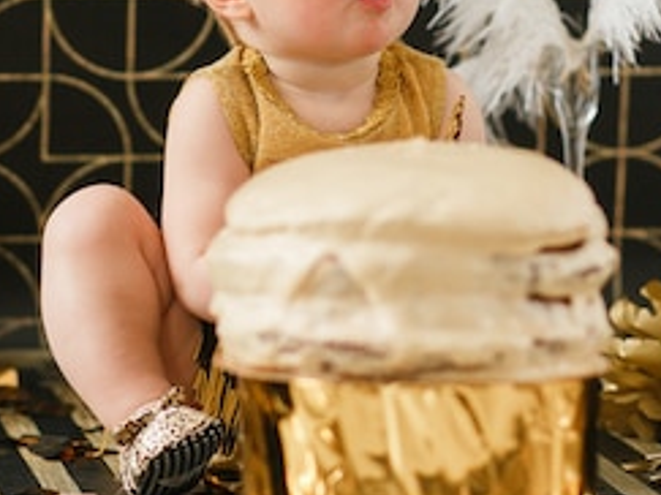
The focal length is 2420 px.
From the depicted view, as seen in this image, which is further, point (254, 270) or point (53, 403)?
point (53, 403)

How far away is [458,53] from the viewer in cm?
203

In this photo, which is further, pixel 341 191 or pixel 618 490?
pixel 618 490

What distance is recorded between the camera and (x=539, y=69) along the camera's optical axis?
6.36ft

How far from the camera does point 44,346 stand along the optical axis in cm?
213

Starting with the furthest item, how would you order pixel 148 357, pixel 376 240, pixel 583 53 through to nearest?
pixel 583 53, pixel 148 357, pixel 376 240

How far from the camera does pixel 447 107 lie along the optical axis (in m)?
1.72

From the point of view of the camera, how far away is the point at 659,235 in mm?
2247

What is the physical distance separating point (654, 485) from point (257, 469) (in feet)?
1.38

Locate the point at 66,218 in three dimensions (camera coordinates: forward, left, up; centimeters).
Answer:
(164, 18, 2)

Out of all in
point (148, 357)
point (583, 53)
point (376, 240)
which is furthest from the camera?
point (583, 53)

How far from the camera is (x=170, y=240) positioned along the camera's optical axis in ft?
5.37

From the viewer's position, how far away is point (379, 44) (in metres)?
1.63

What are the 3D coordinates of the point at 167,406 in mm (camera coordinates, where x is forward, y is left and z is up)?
(1585, 107, -104)

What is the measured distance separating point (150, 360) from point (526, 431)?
1.34 ft

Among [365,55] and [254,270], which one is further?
[365,55]

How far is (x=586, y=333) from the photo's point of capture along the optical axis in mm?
1298

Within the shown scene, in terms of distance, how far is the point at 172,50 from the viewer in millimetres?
2127

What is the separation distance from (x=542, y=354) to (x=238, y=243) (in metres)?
0.17

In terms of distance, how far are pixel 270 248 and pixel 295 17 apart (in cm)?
37

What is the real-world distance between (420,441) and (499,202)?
131mm

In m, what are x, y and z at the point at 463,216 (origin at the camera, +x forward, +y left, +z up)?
(1.24, -0.07, 0.02)

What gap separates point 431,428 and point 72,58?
0.94 meters
